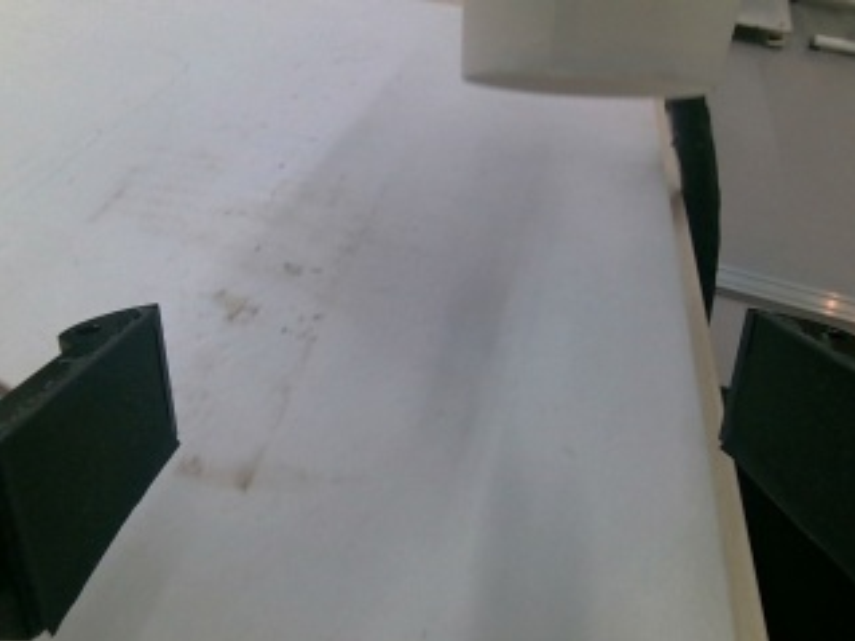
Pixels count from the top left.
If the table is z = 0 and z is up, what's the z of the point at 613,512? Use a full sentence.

The point at 613,512 is 0.0 centimeters above the table.

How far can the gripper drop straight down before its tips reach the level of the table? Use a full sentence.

The fingertips are 7.5 centimeters off the table.

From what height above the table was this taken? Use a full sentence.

The lens's height over the table is 16.0 centimeters.

